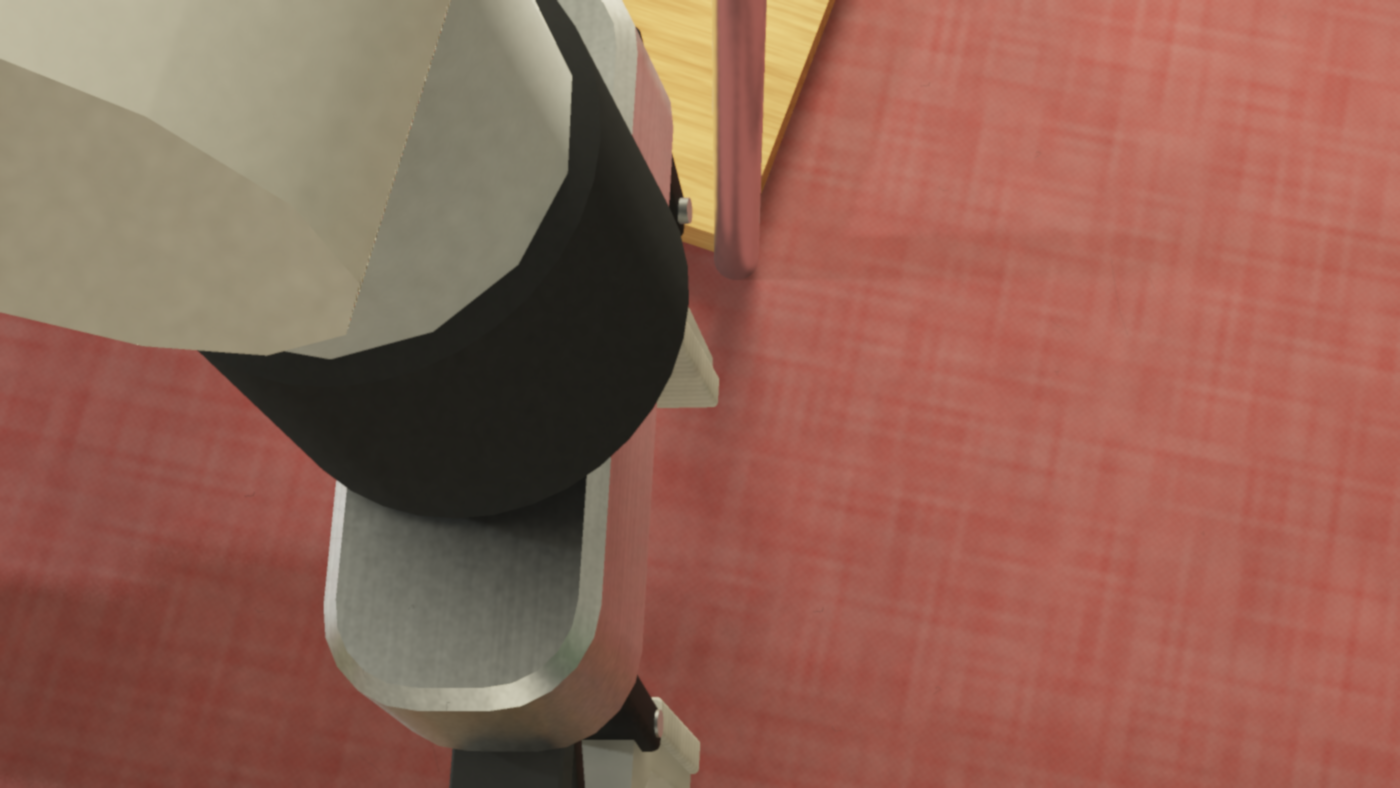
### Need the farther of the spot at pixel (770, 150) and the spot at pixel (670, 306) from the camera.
spot at pixel (770, 150)

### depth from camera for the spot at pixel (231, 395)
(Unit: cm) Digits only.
89.2

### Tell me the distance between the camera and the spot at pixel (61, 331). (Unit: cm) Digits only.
89.9

